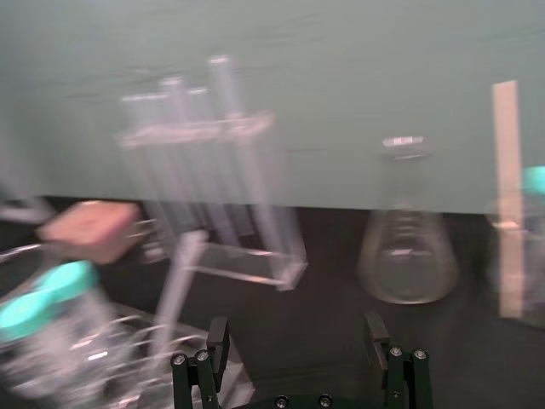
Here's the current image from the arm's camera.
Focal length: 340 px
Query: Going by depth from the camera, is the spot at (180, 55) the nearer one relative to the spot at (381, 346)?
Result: No.
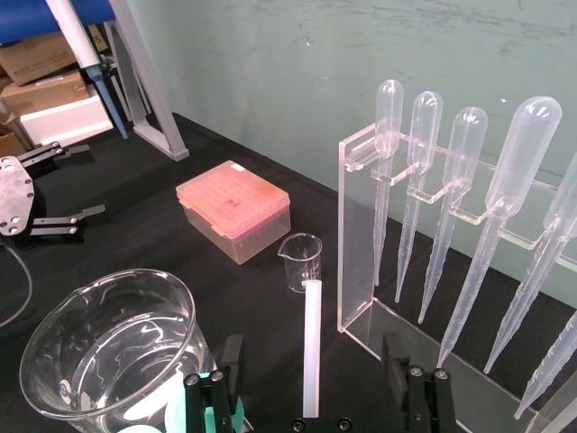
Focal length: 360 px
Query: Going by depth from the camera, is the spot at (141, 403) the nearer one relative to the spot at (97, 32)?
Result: Yes.
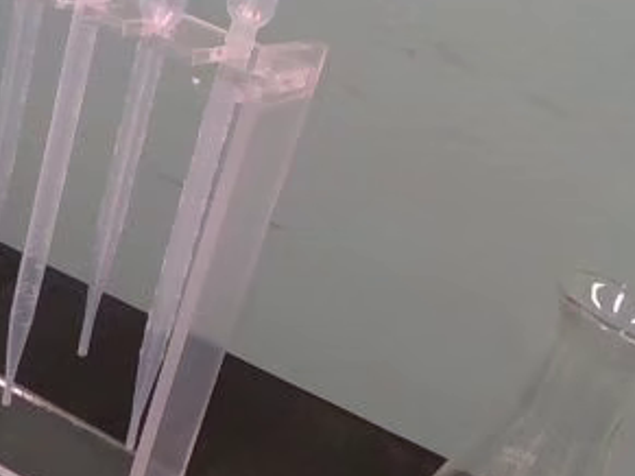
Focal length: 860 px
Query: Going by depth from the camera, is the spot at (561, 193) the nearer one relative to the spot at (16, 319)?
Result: No.
